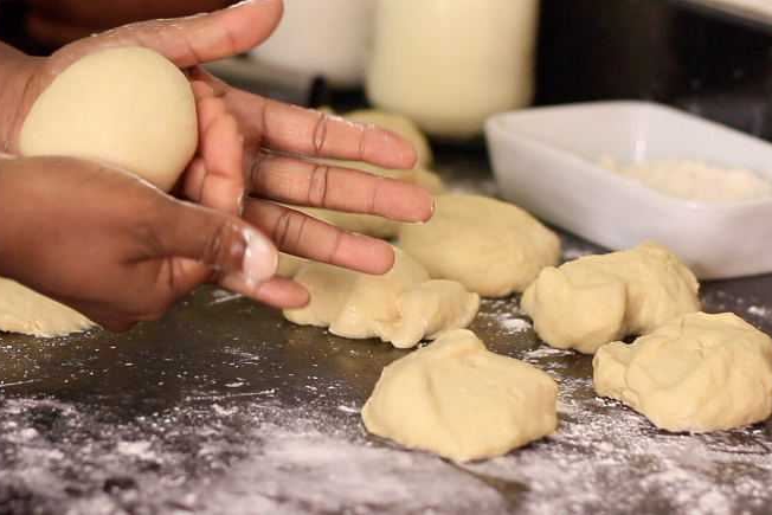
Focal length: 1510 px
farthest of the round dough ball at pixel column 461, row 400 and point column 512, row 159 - Point column 512, row 159
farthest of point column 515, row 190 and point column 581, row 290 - Point column 515, row 190
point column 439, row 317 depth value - 645 mm
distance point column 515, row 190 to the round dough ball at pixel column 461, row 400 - 248 mm
